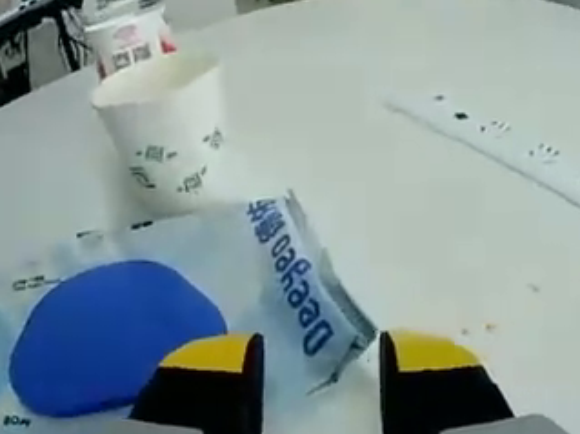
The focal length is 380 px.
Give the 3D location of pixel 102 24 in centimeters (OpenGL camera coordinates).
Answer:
(-11.7, 11.3, -19.3)

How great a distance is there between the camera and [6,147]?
361 millimetres

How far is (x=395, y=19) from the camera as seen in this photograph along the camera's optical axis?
0.506 meters

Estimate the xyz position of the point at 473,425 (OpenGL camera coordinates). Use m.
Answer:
(0.036, -0.044, -0.063)

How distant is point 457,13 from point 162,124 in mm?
550

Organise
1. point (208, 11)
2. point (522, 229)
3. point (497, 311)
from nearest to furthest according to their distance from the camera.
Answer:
point (497, 311), point (522, 229), point (208, 11)

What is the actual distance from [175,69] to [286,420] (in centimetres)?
19.5

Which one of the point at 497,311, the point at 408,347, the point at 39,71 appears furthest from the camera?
the point at 39,71

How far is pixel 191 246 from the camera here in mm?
204

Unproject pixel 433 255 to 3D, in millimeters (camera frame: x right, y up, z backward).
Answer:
(72, -21, -184)

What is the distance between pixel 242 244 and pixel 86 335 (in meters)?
0.094

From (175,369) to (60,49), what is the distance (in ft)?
6.328

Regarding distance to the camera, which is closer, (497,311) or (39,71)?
(497,311)

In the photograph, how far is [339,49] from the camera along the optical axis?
1.379 ft

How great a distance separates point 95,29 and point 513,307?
275 mm

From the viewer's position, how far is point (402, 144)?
0.849 feet

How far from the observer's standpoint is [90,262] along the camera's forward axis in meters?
0.208

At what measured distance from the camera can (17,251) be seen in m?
0.225

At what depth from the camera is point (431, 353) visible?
0.308ft

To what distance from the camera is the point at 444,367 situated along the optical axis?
8.7 cm

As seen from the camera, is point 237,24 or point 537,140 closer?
point 537,140

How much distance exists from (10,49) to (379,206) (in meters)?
2.060

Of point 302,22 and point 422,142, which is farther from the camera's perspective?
point 302,22
